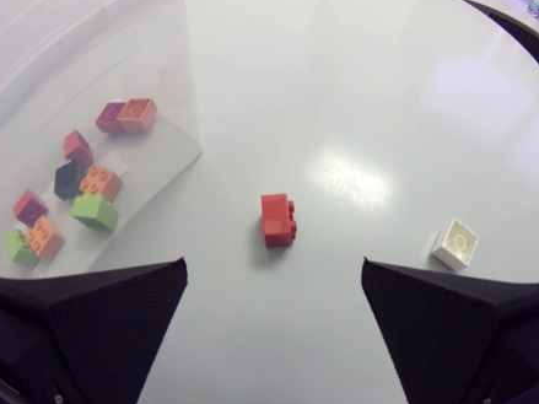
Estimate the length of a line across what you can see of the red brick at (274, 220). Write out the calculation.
True size ≈ 2.4 cm
Edges: (261, 221), (294, 219)
Size in the image = √((294 - 261)² + (221 - 219)²) = 33 px
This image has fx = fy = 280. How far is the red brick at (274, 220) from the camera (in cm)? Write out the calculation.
Depth = focal length × true size / size in the image = 280 × 2.4 / 33 = 20.4 cm
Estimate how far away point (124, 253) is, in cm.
21.8
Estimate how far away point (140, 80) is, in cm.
14.3
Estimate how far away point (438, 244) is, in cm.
20.3
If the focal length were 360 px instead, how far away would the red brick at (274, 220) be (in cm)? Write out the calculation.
Depth = focal length × true size / size in the image = 360 × 2.4 / 33 = 26.2 cm
